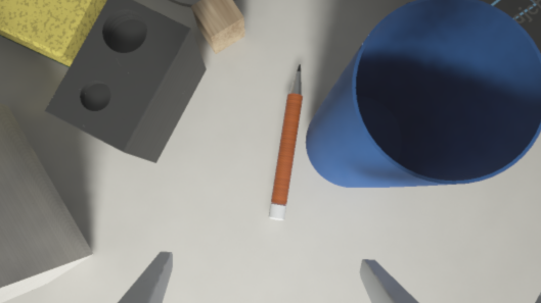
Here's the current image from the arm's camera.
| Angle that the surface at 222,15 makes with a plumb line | 90° |
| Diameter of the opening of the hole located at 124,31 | 23 millimetres |
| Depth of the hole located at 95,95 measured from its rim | 4 millimetres |
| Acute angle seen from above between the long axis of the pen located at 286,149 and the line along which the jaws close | 83° |
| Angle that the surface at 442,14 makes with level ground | 90° |
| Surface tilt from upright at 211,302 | 90° |
